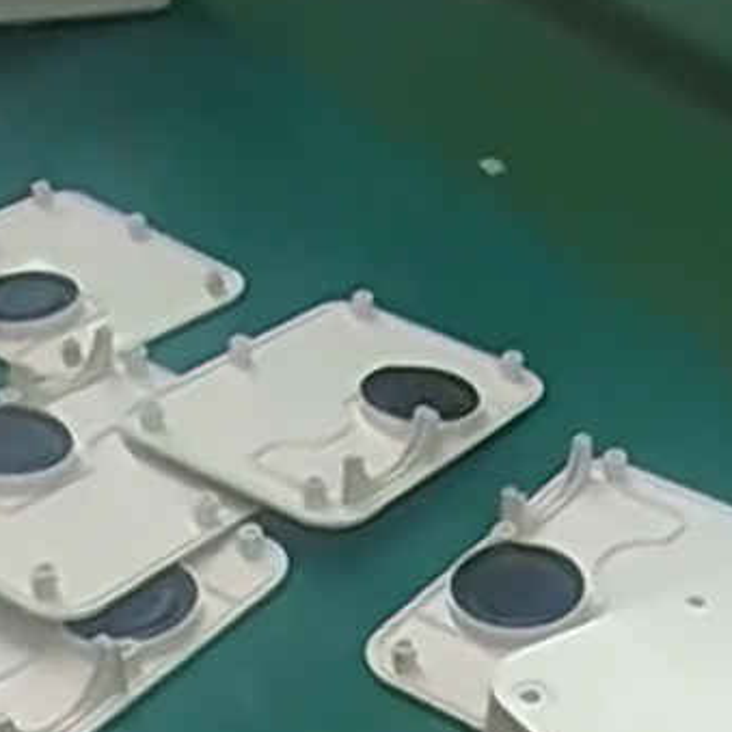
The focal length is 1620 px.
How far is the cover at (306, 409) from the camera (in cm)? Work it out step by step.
Endpoints: (123, 427), (541, 384)
Actual size ≈ 14.5 cm
Size in pixels = √((541 − 123)² + (427 − 384)²) = 420 px
Distance = focal length × actual size ÷ size in pixels = 1620 × 14.5 ÷ 420 = 55.9 cm
